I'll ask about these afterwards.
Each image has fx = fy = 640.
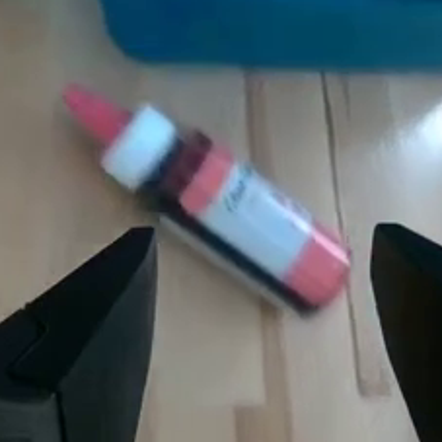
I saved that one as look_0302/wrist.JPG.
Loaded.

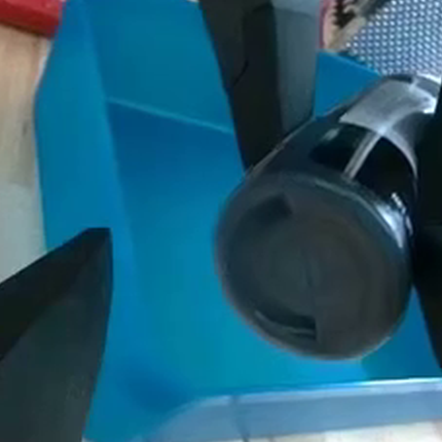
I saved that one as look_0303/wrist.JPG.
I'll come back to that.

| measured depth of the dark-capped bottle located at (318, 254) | 4.0 inches. |
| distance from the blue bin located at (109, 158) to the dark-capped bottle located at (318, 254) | 4.2 inches. |
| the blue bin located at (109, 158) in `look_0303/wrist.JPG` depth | 7.7 inches. |
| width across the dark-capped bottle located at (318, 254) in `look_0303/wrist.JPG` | 1.2 inches. |
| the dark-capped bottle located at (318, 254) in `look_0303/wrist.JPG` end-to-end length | 1.7 inches. |
